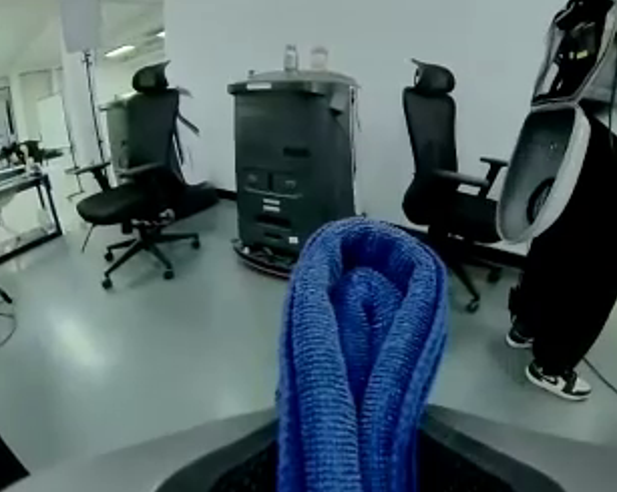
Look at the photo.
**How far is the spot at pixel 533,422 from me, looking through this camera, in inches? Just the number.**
32.0

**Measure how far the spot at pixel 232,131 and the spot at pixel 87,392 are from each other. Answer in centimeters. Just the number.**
209.1

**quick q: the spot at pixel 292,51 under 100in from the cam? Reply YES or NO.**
YES

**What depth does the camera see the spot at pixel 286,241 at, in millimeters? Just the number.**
1629

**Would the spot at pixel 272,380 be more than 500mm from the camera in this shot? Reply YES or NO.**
YES

